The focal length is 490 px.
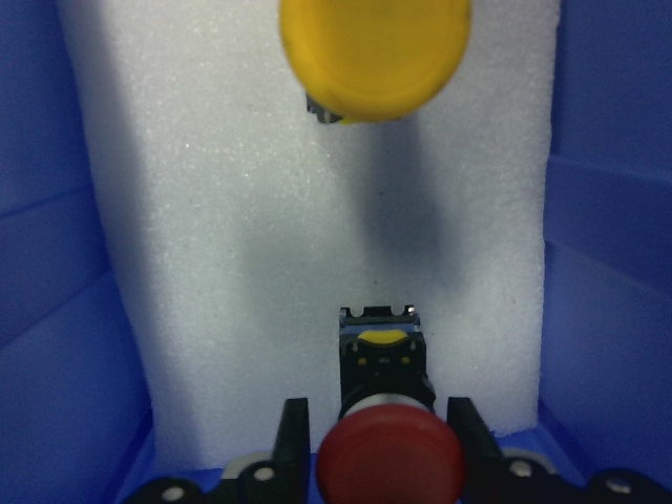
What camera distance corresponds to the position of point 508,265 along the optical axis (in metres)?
0.19

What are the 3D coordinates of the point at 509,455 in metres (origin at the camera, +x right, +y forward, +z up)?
(0.044, 0.124, -0.051)

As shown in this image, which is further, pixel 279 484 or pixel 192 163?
pixel 192 163

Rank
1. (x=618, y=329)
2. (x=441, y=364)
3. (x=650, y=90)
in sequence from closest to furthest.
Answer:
(x=650, y=90), (x=618, y=329), (x=441, y=364)

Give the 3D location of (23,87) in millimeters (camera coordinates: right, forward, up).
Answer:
(-92, 142, 49)

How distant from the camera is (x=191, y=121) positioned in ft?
0.55

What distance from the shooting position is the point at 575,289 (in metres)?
0.18

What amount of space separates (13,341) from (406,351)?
11.3 centimetres

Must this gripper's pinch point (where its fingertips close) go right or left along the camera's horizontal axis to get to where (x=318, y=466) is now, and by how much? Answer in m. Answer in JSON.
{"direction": "left", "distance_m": 0.018}

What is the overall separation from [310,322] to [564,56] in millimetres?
134

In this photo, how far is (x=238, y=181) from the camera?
0.575ft

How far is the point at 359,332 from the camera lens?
0.17m

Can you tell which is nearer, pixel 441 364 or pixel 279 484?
pixel 279 484

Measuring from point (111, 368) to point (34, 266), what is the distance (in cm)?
5.7

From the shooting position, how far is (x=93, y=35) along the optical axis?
0.16 m

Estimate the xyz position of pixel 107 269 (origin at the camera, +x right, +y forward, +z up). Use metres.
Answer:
(-0.086, 0.181, -0.006)

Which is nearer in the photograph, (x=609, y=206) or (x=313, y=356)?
(x=609, y=206)

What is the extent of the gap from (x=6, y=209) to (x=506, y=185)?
162mm

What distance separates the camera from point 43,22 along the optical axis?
0.15 m

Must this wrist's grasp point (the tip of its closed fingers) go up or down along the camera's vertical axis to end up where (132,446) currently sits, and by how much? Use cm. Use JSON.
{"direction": "down", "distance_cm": 2.0}

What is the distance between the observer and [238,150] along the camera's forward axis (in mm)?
172

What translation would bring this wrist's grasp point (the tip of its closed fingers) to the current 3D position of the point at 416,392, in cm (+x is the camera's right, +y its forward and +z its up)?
(1.1, -1.0, 1.5)

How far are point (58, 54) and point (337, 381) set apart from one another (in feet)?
0.51

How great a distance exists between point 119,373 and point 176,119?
0.10 m

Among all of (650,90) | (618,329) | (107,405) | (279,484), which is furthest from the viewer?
(107,405)

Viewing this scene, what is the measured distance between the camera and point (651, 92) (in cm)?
13.3

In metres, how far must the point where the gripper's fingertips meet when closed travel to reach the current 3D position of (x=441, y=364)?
0.05
